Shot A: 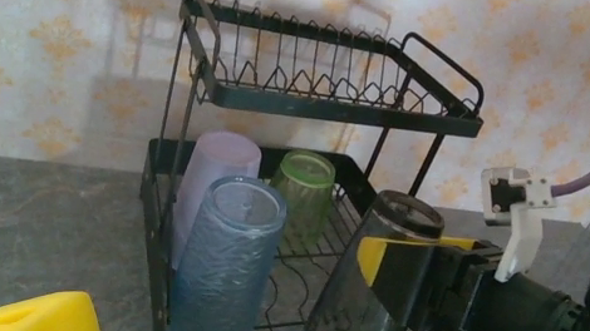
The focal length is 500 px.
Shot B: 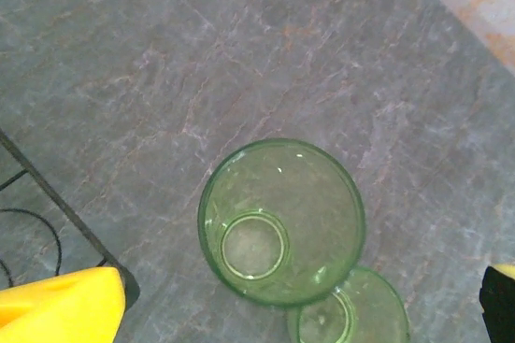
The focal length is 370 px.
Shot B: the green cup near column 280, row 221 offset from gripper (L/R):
0.016 metres to the left
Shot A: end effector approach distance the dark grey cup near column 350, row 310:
0.217 metres
